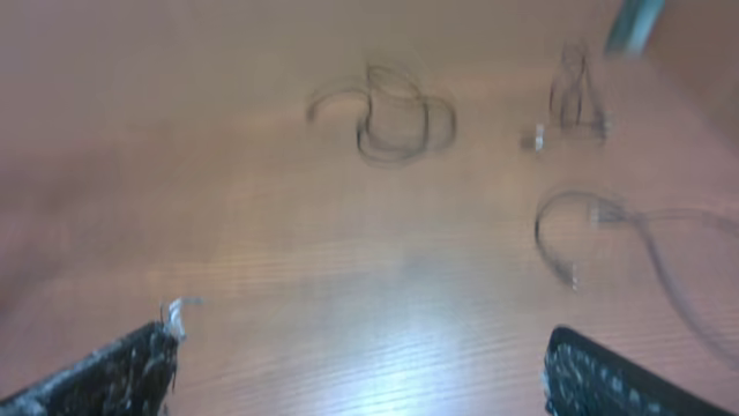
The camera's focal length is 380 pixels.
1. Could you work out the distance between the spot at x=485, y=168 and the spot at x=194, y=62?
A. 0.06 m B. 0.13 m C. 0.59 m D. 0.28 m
C
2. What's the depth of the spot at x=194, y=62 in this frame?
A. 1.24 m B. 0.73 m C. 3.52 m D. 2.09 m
B
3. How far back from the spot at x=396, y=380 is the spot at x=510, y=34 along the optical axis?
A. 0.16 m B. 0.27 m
B
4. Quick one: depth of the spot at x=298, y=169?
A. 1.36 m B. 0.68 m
B
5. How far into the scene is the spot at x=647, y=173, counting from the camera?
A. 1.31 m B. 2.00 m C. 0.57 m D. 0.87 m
C
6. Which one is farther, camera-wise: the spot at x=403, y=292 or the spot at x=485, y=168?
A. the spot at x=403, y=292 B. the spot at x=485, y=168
B
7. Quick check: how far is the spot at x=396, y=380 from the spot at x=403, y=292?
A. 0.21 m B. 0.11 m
B
